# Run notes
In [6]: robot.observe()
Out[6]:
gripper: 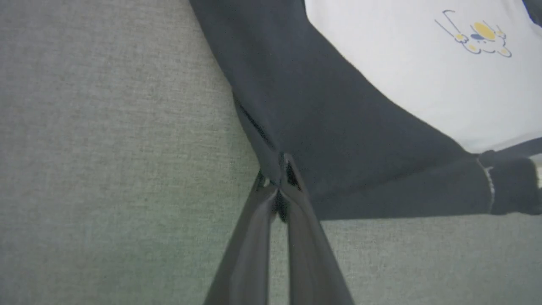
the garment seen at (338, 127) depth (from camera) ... 147 millimetres
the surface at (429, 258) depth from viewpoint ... 154 millimetres
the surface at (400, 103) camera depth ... 162 millimetres
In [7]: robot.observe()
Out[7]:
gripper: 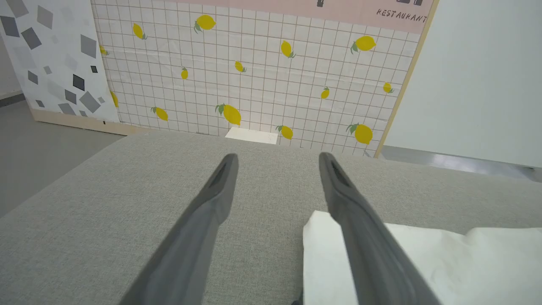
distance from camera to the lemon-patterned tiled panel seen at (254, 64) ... 824 millimetres
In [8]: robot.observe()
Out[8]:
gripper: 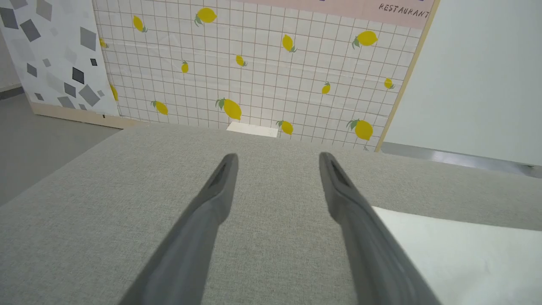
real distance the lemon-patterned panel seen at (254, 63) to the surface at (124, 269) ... 785 millimetres
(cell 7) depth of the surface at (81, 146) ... 980 millimetres
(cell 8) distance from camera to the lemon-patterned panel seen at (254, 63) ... 829 millimetres
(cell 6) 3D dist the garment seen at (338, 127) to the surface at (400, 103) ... 60 millimetres
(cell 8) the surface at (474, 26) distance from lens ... 808 millimetres
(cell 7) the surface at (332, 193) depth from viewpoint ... 93 millimetres
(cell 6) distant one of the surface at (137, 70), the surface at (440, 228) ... the surface at (440, 228)
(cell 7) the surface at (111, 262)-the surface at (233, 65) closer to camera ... the surface at (111, 262)
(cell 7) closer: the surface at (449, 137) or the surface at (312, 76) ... the surface at (312, 76)
